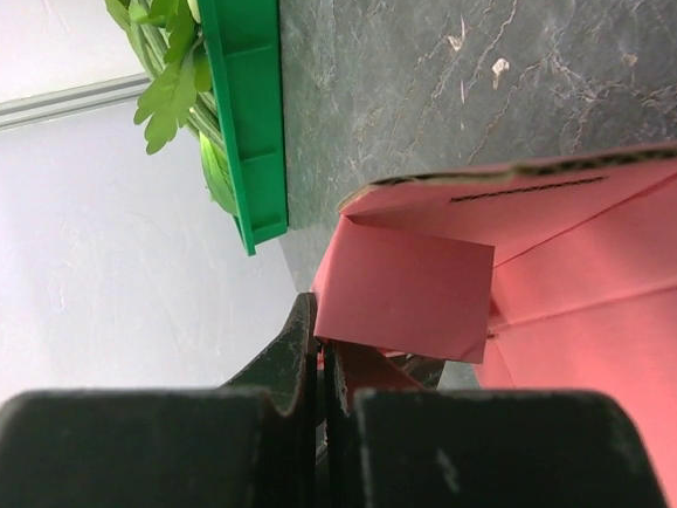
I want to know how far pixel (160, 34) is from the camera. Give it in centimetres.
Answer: approximately 37.0 centimetres
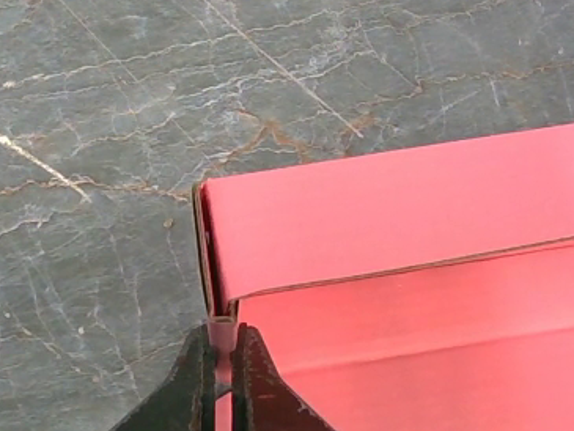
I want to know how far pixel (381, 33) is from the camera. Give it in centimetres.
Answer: approximately 22.1 centimetres
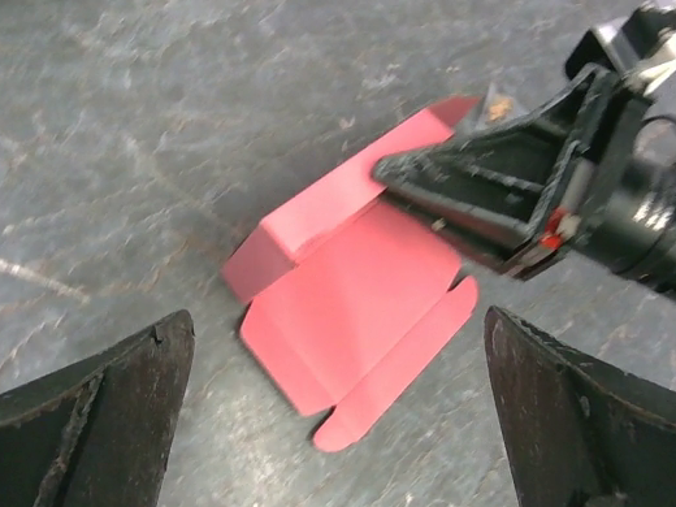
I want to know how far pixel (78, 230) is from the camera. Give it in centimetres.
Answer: approximately 26.3 centimetres
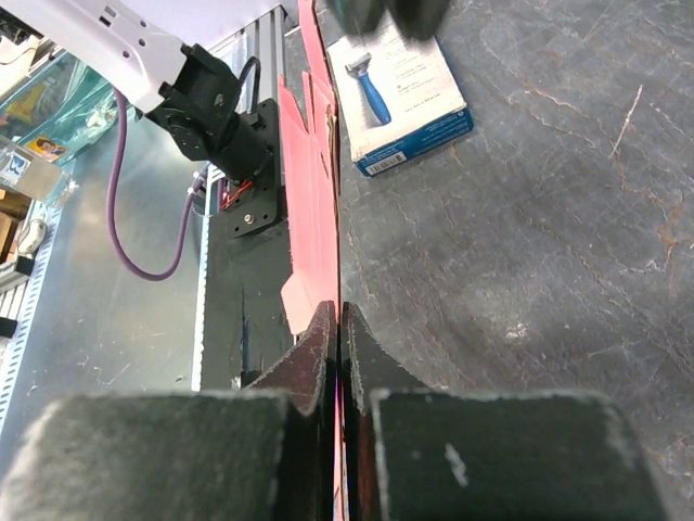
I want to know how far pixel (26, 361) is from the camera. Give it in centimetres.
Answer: approximately 59.5 centimetres
